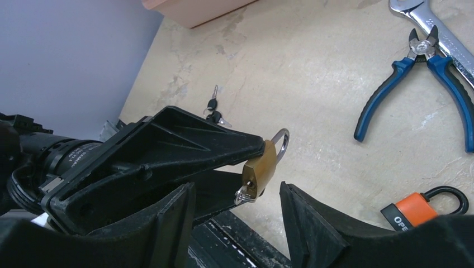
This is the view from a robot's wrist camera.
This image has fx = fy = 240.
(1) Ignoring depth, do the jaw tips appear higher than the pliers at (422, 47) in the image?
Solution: No.
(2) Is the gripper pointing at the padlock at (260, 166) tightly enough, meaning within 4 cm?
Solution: Yes.
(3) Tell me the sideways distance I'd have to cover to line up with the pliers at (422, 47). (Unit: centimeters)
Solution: right by 21.1
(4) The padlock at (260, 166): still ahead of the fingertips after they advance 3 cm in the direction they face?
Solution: No.
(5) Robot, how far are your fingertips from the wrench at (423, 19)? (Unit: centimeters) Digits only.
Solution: 31.5
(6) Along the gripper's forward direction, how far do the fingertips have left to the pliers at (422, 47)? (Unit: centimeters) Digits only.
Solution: 18.2
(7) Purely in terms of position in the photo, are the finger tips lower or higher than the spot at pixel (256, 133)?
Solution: Lower.
